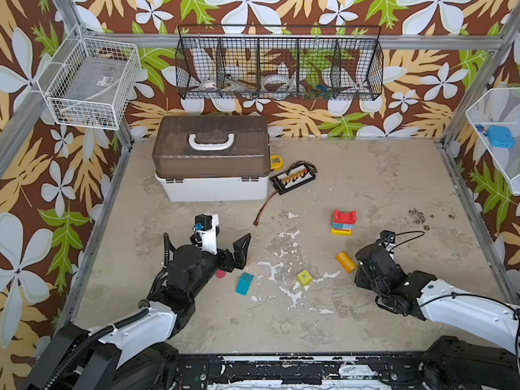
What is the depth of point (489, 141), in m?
0.876
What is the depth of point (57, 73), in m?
0.807
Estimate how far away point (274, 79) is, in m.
1.006
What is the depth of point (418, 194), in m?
1.084
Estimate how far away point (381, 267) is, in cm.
68.1
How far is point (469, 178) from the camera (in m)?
1.142
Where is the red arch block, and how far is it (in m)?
(339, 216), 0.951 m
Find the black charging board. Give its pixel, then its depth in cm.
(300, 173), 111.0 cm
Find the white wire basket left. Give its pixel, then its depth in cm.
(90, 82), 87.3 cm
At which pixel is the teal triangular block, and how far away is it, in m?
(243, 284), 0.881 m
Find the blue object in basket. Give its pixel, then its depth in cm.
(501, 136), 87.6 cm
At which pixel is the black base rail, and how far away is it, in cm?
(358, 373), 76.4 cm
